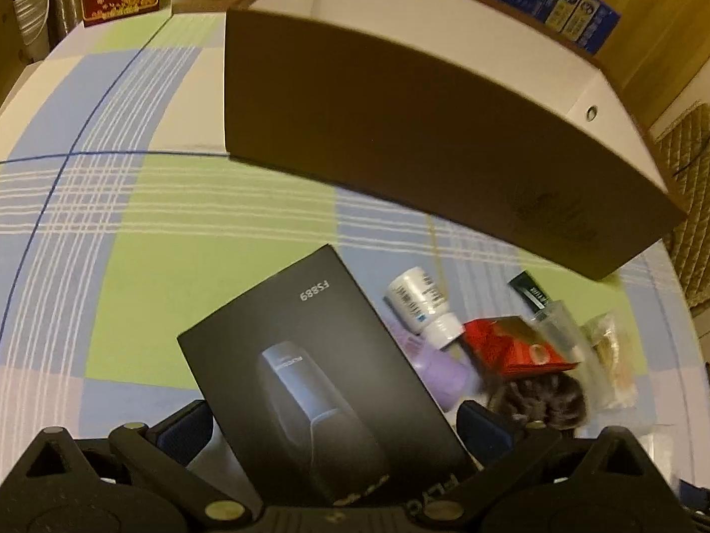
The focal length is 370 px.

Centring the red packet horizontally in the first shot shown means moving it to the left.
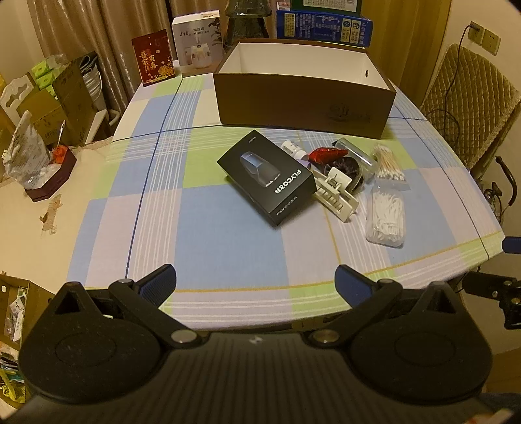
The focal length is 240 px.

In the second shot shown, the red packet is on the left.
